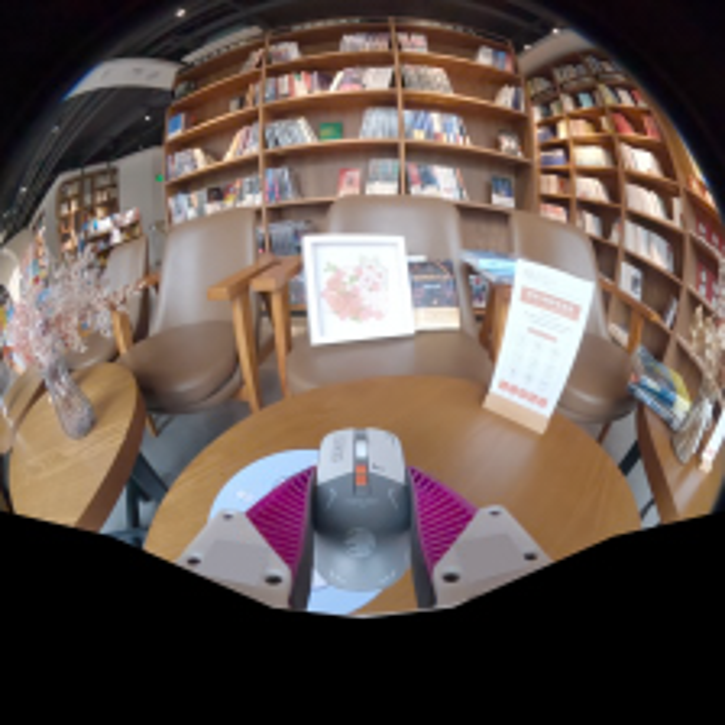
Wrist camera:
**whats closer to the camera the point at [257, 564] or the point at [406, 425]
(a) the point at [406, 425] (b) the point at [257, 564]**
(b) the point at [257, 564]

**The point at [305, 487] and the point at [176, 399]: which one is nearer to the camera?
(a) the point at [176, 399] (b) the point at [305, 487]**
(b) the point at [305, 487]

**camera to the point at [364, 354] distance pls
(a) 44.0 centimeters (b) 69.0 centimeters (c) 28.0 centimeters**
(b) 69.0 centimeters

**Tell me which of the point at [406, 273] and the point at [270, 551] is more distant from the lens.
(a) the point at [406, 273] (b) the point at [270, 551]**
(a) the point at [406, 273]

